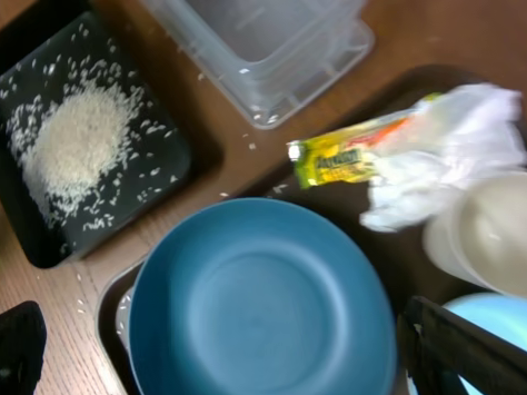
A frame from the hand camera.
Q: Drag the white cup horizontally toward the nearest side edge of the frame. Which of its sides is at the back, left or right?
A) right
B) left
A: B) left
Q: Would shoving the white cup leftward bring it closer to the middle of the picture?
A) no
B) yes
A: B) yes
